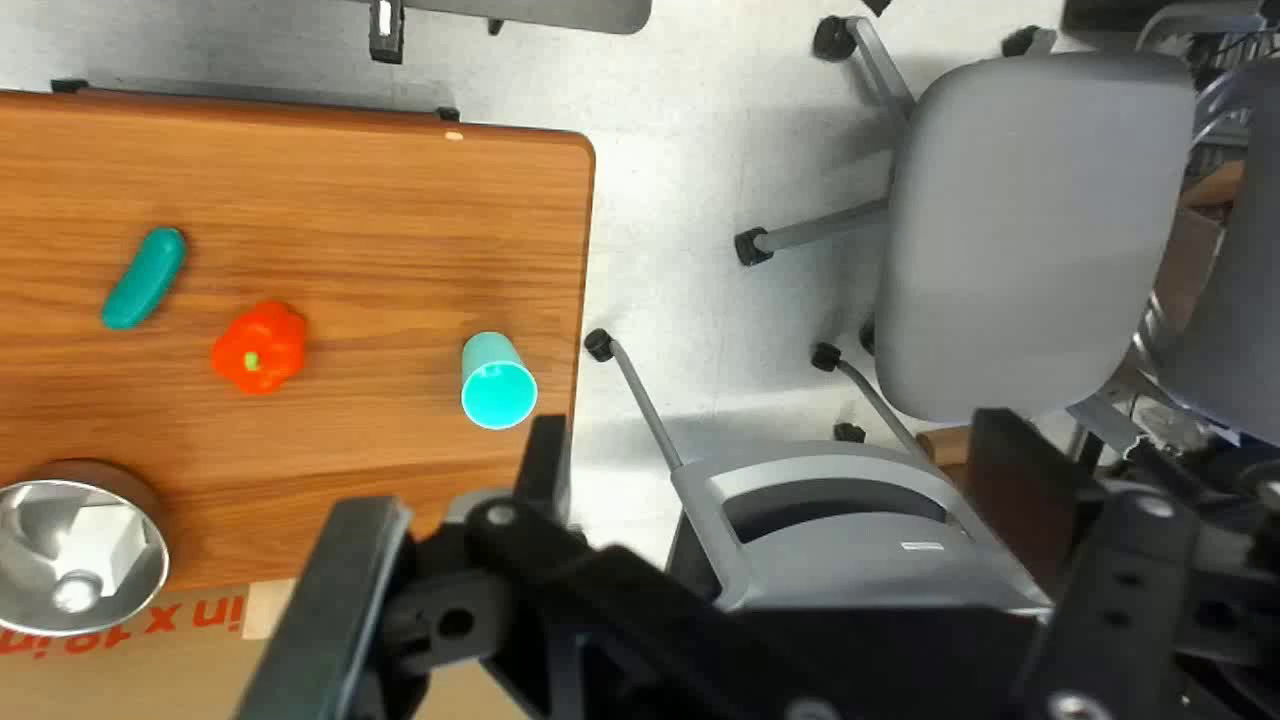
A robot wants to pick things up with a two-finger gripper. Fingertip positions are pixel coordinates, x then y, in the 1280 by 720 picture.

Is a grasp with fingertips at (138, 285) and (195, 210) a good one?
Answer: No

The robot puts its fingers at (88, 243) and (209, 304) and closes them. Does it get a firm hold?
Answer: Yes

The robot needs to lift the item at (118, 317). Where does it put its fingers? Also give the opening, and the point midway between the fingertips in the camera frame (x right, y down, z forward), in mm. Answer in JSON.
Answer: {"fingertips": [[113, 255], [187, 295]], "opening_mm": 43, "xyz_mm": [-296, -52, 444]}

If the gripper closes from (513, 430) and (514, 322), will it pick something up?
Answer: Yes

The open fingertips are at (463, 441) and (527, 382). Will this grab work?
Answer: No

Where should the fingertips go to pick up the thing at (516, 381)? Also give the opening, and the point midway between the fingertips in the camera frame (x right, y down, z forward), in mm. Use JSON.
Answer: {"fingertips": [[443, 391], [545, 366]], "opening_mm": 67, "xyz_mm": [-96, 11, 484]}

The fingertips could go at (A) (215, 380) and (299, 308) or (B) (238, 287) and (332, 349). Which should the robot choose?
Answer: A

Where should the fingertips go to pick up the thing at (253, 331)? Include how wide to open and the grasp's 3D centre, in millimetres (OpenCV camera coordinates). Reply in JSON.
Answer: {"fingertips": [[201, 318], [315, 376]], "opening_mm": 71, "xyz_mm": [-233, -8, 450]}

